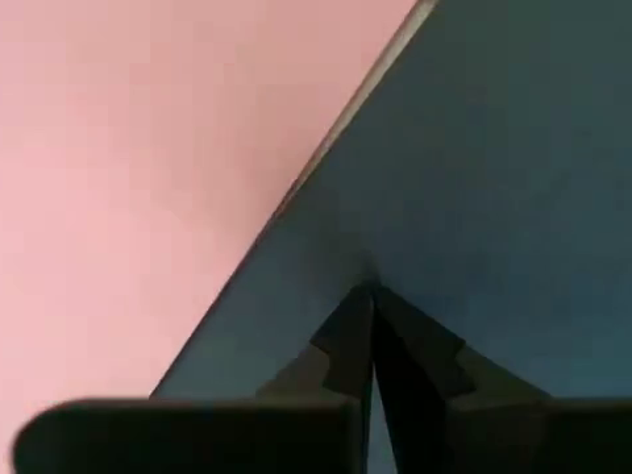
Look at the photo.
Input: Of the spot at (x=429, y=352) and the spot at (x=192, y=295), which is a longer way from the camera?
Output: spot at (x=192, y=295)
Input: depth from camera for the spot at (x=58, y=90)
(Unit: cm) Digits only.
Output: 11.7
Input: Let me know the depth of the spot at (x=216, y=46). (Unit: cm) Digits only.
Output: 10.7
